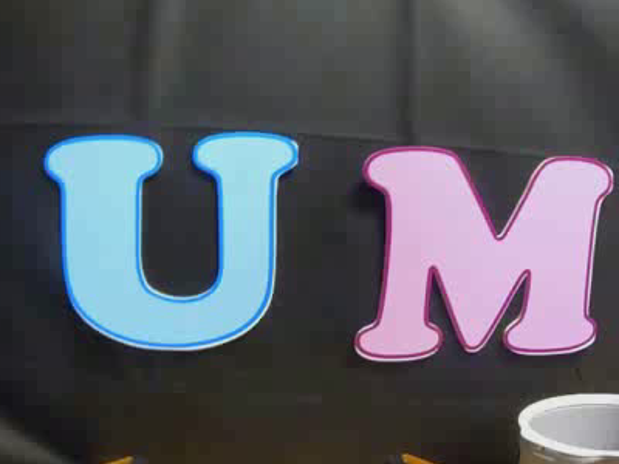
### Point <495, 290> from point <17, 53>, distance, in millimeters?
835 millimeters

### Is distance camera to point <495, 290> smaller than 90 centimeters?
yes

